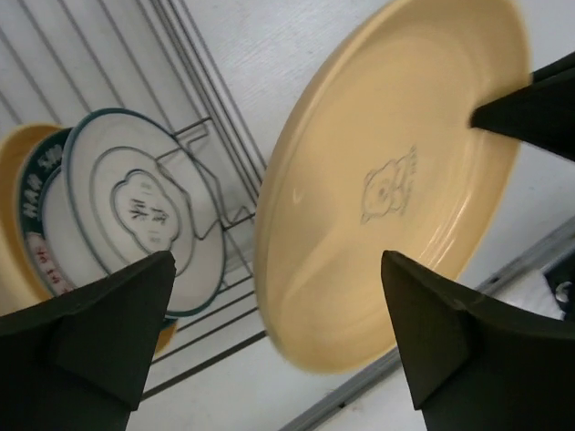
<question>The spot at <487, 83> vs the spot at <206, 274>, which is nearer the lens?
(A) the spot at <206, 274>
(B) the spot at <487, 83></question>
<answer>B</answer>
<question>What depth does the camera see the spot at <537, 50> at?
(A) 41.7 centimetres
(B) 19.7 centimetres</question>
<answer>A</answer>
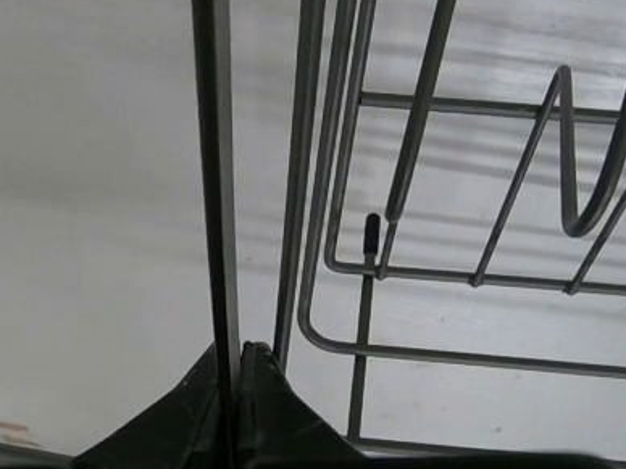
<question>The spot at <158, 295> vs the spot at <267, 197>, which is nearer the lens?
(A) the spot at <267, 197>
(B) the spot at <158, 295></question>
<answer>A</answer>
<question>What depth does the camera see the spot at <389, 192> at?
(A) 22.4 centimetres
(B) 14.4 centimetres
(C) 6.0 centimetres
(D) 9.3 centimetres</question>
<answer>A</answer>
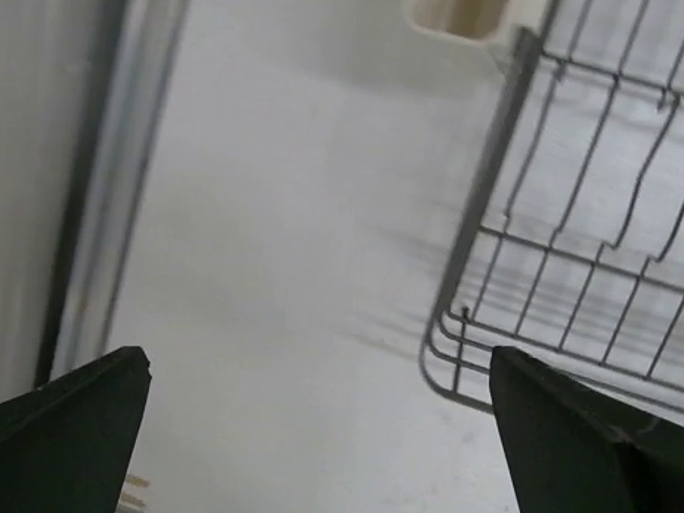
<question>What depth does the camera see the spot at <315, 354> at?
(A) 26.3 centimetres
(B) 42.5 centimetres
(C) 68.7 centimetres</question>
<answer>B</answer>
